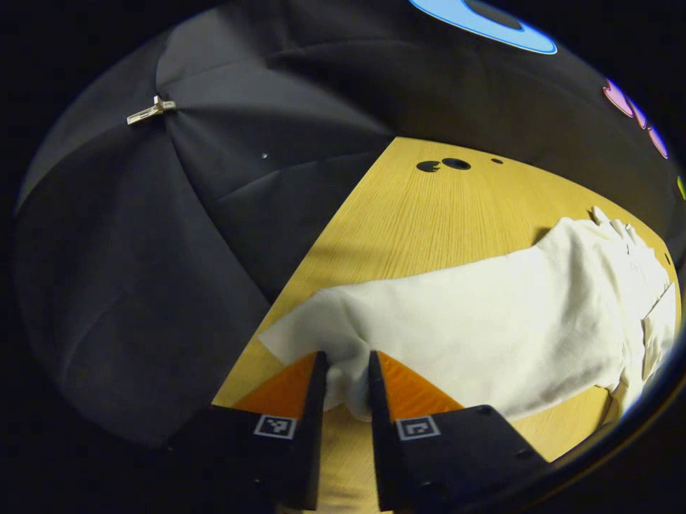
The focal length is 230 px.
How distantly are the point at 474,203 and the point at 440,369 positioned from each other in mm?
252

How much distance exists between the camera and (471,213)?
0.26 m

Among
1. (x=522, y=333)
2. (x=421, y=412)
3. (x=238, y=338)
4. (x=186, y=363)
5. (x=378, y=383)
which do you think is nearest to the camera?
(x=421, y=412)

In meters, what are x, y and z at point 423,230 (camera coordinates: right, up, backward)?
(0.089, 0.034, -0.242)

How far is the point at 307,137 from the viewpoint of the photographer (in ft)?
1.44

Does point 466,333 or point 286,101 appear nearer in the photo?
point 466,333

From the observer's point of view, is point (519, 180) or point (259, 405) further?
point (519, 180)

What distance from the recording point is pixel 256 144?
405 millimetres

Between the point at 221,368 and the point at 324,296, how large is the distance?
0.54 metres

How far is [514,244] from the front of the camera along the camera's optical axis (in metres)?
0.21

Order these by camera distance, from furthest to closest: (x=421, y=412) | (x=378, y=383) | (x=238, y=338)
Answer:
(x=238, y=338)
(x=378, y=383)
(x=421, y=412)

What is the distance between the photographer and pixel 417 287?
0.18 m

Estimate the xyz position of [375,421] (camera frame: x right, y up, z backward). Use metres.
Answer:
(0.013, -0.076, -0.070)

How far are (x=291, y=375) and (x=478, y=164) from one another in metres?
0.49

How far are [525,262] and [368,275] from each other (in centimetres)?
17.4

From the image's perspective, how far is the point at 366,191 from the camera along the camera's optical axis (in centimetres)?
31.0

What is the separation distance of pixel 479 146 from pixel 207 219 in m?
0.65

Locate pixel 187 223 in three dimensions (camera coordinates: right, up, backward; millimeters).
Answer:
(-318, 79, -386)

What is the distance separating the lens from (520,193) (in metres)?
0.29

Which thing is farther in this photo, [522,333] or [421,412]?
[522,333]

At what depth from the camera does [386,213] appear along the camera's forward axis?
27.0cm

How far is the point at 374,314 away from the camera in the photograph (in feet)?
0.51

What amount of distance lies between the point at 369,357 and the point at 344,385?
25mm
